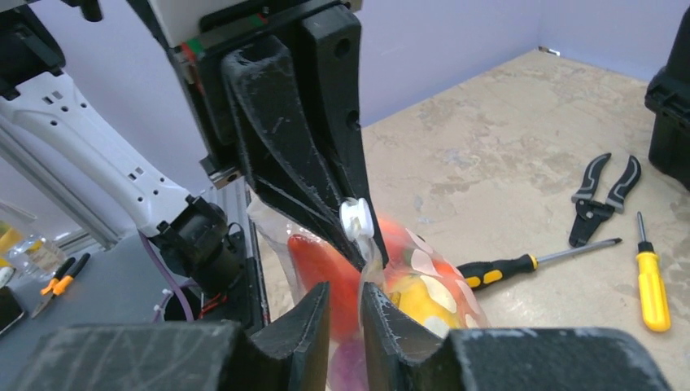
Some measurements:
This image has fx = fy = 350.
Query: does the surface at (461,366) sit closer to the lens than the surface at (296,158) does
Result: yes
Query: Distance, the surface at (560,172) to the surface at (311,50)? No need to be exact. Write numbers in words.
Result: four hundred eighty-four millimetres
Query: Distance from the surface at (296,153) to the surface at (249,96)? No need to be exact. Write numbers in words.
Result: thirty-one millimetres
